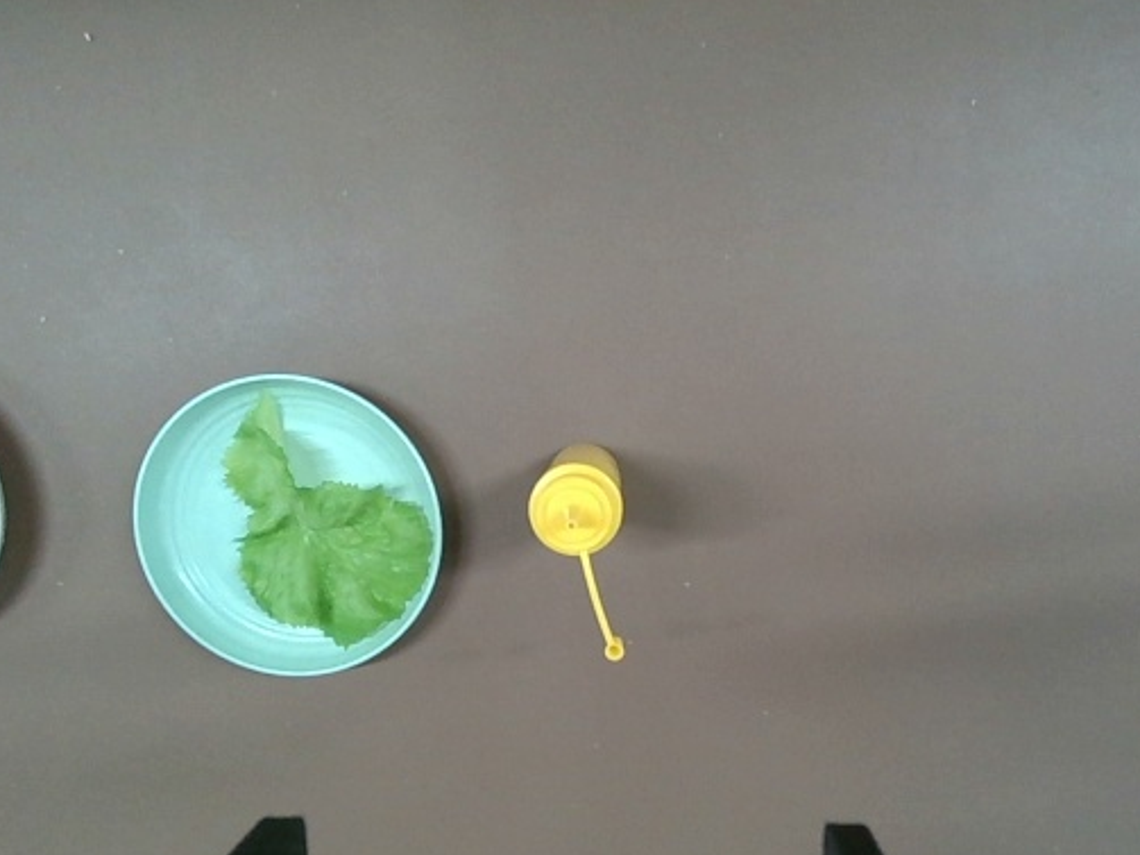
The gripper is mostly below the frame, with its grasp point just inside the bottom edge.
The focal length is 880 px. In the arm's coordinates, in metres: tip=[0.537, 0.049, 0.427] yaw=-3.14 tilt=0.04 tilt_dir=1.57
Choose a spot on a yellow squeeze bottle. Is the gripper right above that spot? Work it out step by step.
Yellow squeeze bottle: at (576, 506)
Spot straight below the gripper: (608, 511)
Offset right in the picture ~ -0.013 m
Offset up in the picture ~ 0.025 m
Picture right, in the arm's axes = (cos(yaw), sin(yaw)) = (cos(-3.14), sin(-3.14)) = (-1.000, -0.002)
Picture up, in the arm's axes = (-sin(yaw), cos(yaw)) = (0.002, -1.000)
Move = offset right * picture right + offset up * picture up = -0.013 * (-1.000, -0.002) + 0.025 * (0.002, -1.000) = (0.013, -0.025) m
Goal = tip + move = (0.537, 0.049) + (0.013, -0.025) = (0.550, 0.024) m
Length of the move = sqrt(0.013**2 + (-0.025)**2) = 0.028 m
Lined up (within 0.02 m)? 0.028 >= 0.02, so no
